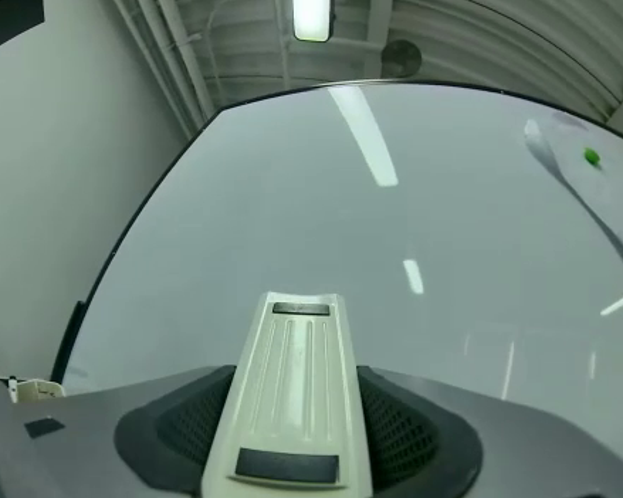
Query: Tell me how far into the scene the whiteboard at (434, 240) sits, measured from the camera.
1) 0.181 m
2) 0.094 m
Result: 1
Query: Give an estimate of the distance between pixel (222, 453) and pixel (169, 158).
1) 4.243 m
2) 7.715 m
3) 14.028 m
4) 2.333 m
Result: 4
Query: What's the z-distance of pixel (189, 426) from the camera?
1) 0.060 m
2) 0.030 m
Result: 1
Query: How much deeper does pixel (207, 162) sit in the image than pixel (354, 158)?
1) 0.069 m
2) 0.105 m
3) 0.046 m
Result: 2
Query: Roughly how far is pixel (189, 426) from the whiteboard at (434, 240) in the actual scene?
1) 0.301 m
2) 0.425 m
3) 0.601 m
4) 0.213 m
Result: 4
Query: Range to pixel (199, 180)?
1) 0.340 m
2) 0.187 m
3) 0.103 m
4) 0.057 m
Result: 1
